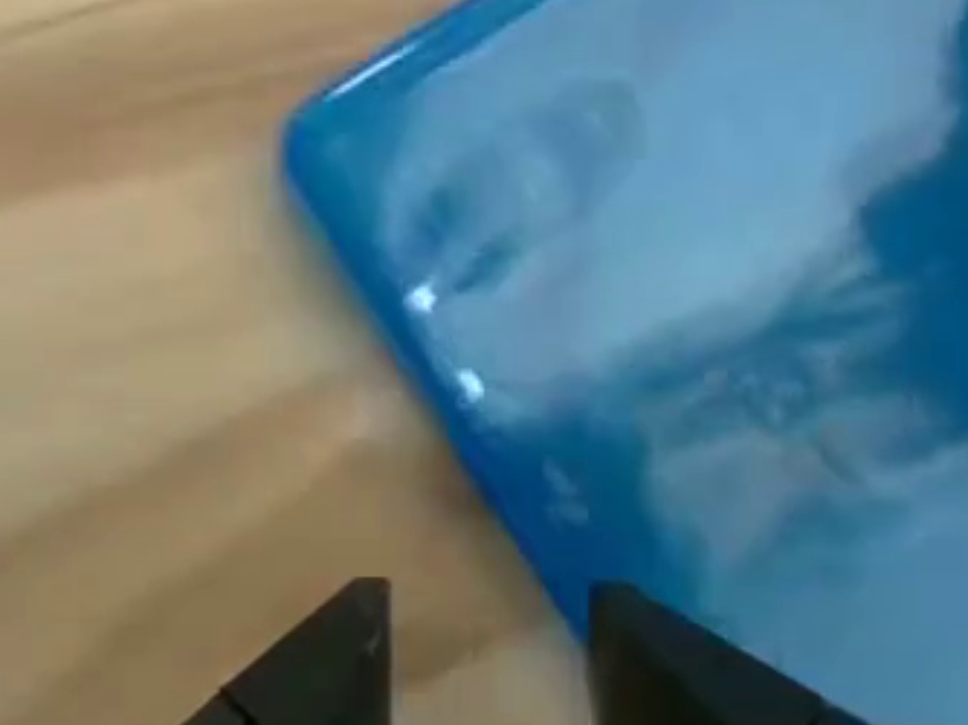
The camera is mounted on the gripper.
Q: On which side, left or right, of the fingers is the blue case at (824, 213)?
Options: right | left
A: right
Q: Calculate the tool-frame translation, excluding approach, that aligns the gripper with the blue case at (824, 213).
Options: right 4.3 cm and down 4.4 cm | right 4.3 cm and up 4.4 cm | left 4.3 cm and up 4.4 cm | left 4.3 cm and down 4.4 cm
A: right 4.3 cm and up 4.4 cm
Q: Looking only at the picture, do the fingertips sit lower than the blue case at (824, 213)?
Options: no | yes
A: yes
